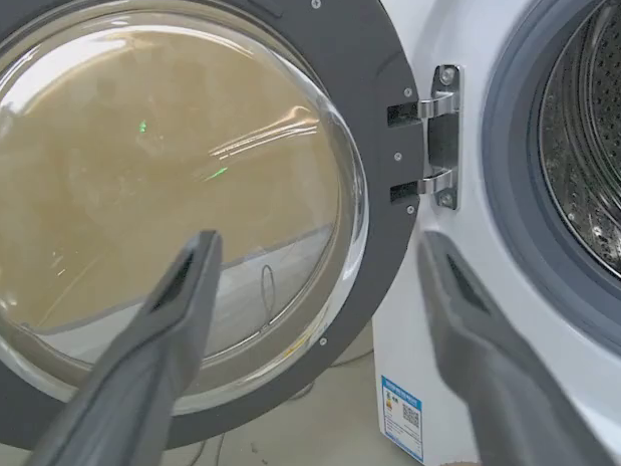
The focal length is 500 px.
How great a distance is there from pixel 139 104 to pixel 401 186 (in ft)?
0.80

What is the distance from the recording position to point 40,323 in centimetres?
33.7

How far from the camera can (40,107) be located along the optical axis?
0.31m

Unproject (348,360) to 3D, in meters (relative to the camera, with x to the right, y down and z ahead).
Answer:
(0.070, 0.235, 0.916)

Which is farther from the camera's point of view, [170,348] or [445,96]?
[445,96]

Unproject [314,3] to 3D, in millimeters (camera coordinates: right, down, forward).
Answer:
(3, -169, 356)

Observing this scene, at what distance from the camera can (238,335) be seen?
1.296ft

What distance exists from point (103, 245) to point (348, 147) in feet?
0.64

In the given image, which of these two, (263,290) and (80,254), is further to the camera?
(263,290)

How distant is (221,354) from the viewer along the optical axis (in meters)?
0.39

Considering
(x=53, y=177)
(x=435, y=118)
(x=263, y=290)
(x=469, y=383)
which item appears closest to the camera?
(x=469, y=383)

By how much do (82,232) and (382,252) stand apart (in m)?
0.26

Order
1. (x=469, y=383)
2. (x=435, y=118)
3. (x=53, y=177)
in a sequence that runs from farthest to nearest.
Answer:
1. (x=435, y=118)
2. (x=53, y=177)
3. (x=469, y=383)

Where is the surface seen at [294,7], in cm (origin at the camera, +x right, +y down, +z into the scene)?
(-1.2, -16.4, 35.2)

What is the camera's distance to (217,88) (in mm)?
340

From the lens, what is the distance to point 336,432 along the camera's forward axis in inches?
30.27

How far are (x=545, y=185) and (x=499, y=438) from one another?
0.46 meters

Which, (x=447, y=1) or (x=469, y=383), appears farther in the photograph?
(x=447, y=1)

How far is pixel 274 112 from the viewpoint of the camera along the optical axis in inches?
14.05

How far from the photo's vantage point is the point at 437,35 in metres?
0.43

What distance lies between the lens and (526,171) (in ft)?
1.48

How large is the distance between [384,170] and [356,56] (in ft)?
0.33

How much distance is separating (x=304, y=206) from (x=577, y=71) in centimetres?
55.0
